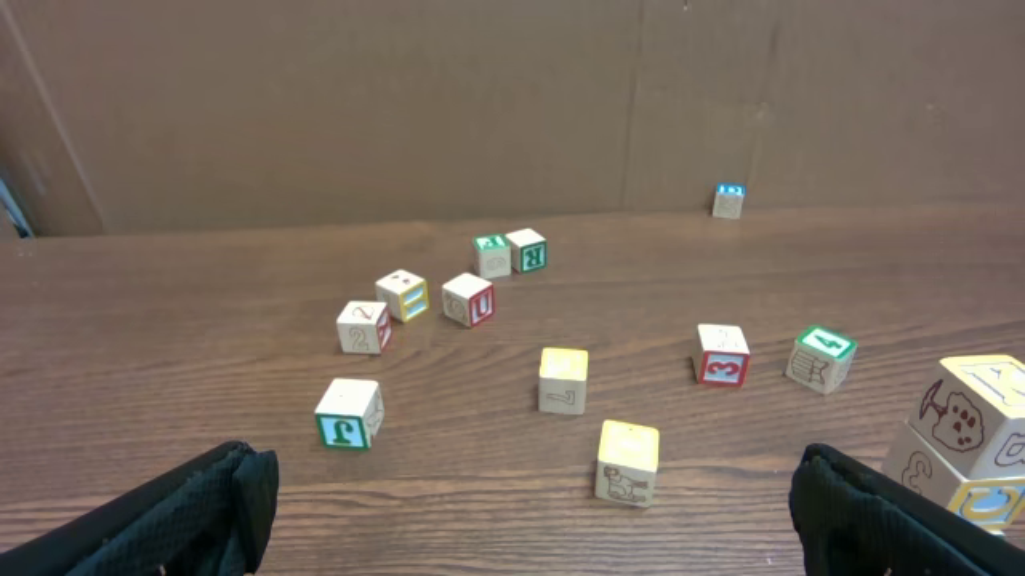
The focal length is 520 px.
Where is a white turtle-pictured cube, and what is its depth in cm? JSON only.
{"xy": [349, 408], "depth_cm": 30.4}
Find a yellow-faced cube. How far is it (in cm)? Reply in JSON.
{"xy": [628, 448], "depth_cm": 27.4}
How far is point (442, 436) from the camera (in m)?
0.33
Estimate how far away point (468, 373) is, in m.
0.38
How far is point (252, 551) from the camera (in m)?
0.09
